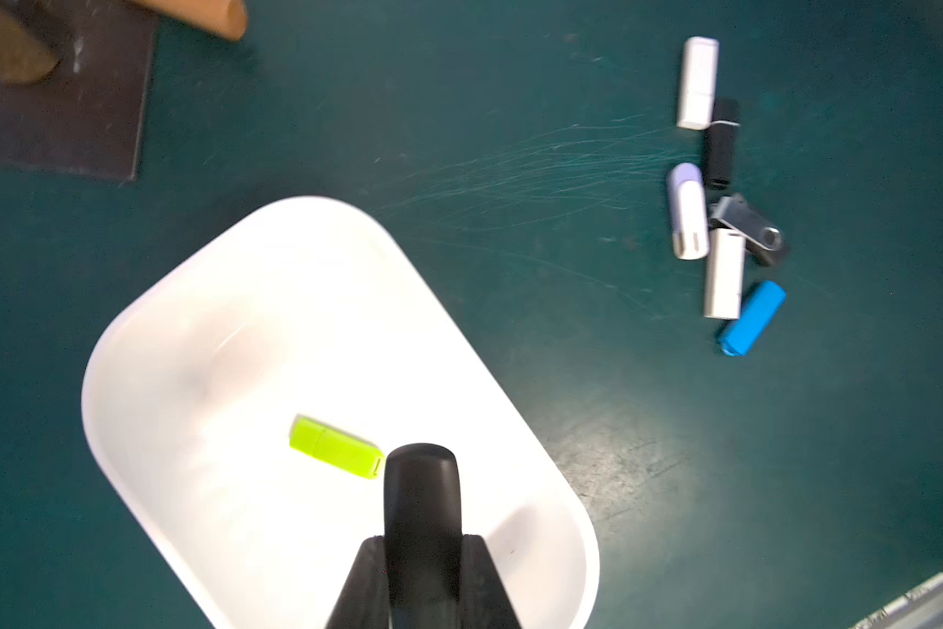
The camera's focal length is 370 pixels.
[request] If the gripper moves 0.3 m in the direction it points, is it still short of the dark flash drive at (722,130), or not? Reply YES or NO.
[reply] NO.
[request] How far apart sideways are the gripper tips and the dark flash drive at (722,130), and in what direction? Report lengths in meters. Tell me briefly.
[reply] Estimate: 0.198 m to the right.
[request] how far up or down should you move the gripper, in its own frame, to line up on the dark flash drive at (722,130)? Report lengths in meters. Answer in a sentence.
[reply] That's 0.086 m up, gripper frame.
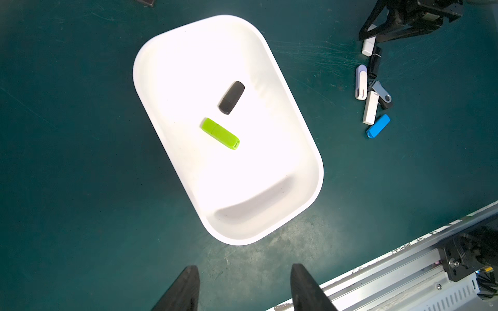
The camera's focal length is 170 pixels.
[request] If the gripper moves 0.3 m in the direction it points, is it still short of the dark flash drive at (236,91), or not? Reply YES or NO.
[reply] NO.
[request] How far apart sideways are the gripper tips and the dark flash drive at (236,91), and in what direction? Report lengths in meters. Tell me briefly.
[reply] Estimate: 0.016 m to the left.
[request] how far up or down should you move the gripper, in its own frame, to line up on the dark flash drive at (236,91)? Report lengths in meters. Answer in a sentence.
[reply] That's 0.059 m up, gripper frame.
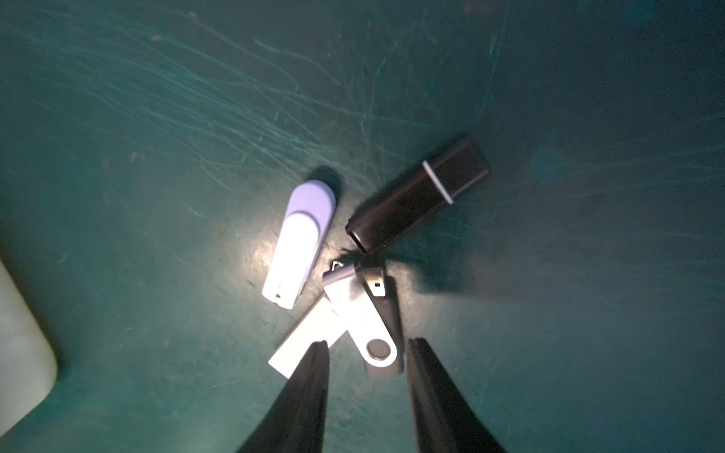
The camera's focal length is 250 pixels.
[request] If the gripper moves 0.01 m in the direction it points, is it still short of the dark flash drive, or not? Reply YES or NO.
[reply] YES.
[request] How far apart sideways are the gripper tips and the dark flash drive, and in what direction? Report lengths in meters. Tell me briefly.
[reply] Estimate: 0.026 m to the right.
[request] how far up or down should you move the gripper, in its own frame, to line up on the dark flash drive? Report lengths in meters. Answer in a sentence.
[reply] That's 0.056 m up, gripper frame.
